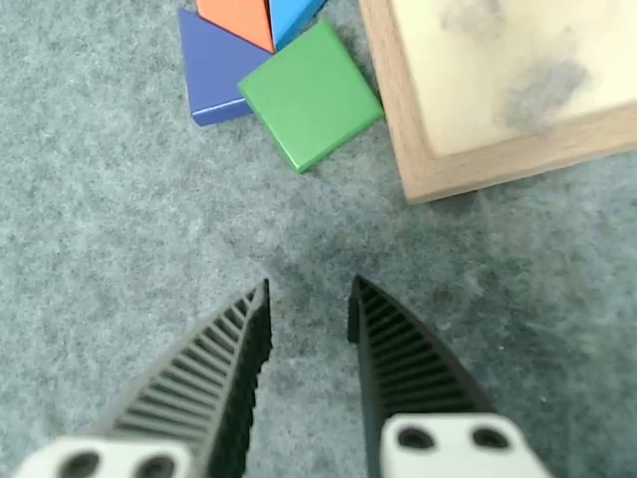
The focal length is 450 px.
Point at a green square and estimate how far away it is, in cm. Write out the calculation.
Pixel: (311, 95)
Edges: (280, 52), (343, 143)
Apparent size = sqrt((343 - 280)^2 + (143 - 52)^2) = 111 px
True size ≈ 3.5 cm
Distance = focal length * true size / apparent size = 450 * 3.5 / 111 = 14.2 cm
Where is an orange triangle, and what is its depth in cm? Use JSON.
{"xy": [244, 19], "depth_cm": 16.1}
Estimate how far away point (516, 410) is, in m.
0.127
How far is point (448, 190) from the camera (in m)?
0.132
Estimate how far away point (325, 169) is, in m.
0.150
